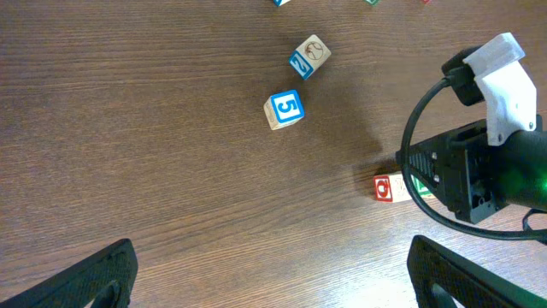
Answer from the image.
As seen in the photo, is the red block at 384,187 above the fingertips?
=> Yes.
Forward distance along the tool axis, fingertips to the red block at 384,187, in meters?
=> 0.193 m along the approach axis.
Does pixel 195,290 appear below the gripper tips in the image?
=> Yes.
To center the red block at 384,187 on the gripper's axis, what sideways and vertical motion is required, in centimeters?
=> Move the gripper 12.4 cm right and 9.8 cm down.
